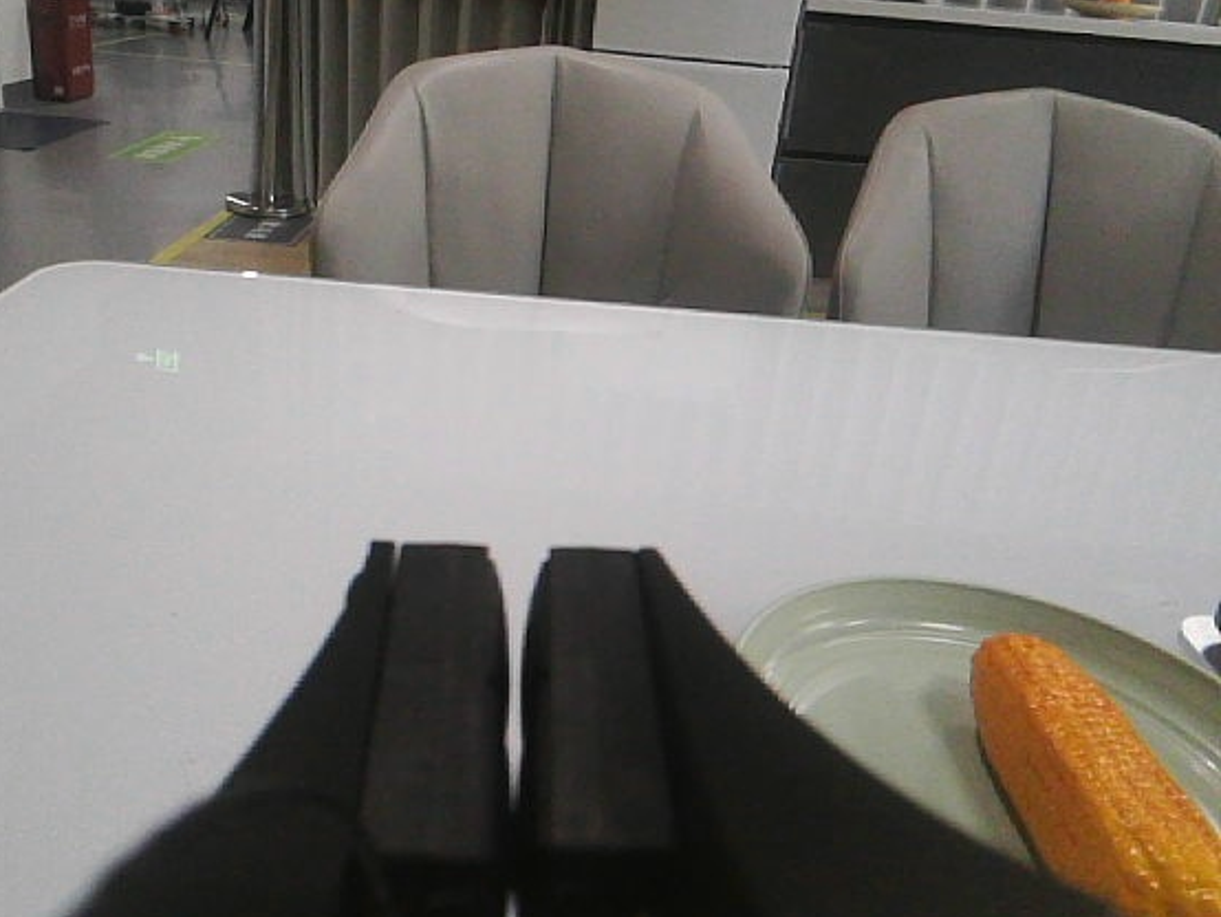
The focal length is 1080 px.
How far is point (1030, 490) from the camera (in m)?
0.611
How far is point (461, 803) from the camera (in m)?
0.075
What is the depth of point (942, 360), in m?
0.805
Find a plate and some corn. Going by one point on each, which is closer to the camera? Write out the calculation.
Plate: at (865, 660), depth ≈ 42.6 cm
Corn: at (1111, 821), depth ≈ 30.9 cm
Compare the depths: 30.9 < 42.6
Closer to the camera: corn
